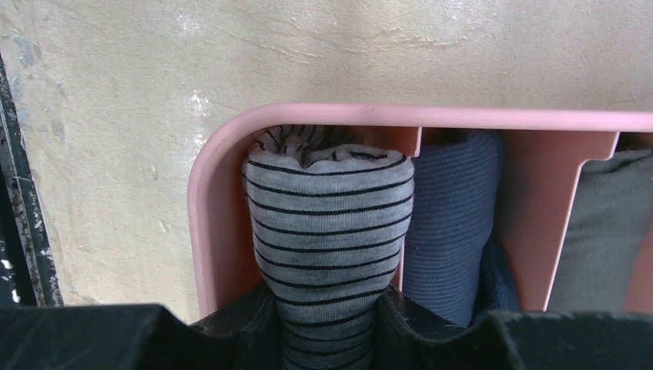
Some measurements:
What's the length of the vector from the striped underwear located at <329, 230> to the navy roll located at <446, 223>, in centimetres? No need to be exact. 6 cm
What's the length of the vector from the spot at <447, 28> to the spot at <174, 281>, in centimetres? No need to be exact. 20 cm
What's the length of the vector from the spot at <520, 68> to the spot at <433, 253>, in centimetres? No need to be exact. 11 cm
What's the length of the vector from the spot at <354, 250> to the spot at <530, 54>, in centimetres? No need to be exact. 14 cm
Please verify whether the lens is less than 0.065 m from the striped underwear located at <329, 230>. no
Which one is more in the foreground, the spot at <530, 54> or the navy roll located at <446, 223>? the navy roll located at <446, 223>
